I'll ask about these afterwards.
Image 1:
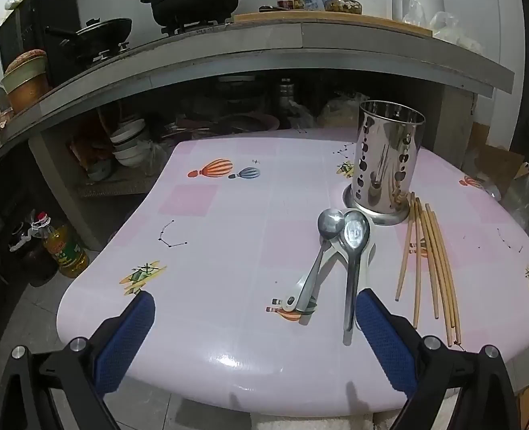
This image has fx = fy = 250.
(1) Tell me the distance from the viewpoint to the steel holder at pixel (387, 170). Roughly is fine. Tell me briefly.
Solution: Somewhere near 31 cm.
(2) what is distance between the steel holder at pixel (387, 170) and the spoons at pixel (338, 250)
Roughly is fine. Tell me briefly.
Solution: It comes to 13 cm.
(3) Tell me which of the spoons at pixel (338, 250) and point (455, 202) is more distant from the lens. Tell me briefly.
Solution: I think point (455, 202).
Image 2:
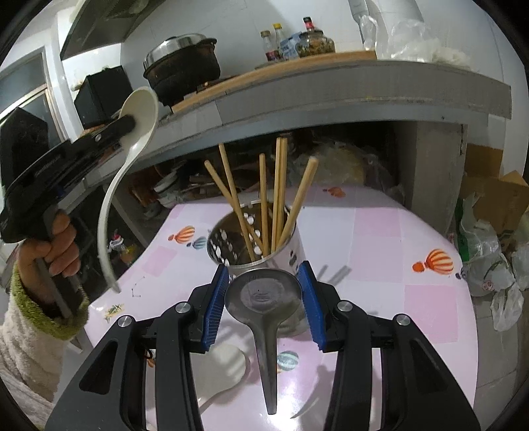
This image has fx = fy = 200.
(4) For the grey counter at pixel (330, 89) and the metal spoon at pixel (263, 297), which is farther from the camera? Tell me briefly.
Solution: The grey counter is the more distant one.
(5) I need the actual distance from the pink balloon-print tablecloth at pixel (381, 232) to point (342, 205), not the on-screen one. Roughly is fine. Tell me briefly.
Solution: approx 12 cm
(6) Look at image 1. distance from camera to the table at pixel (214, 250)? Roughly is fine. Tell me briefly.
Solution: About 34 cm from the camera.
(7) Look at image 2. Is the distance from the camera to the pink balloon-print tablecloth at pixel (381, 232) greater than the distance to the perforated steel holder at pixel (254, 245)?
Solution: Yes
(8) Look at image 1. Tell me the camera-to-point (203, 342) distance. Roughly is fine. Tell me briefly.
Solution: It's 22 cm away.
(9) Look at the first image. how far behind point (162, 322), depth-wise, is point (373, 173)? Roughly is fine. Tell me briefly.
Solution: Depth difference is 9 cm.
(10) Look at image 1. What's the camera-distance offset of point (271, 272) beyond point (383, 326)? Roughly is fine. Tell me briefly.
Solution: By about 22 cm.
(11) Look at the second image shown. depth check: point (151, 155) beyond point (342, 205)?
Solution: Yes
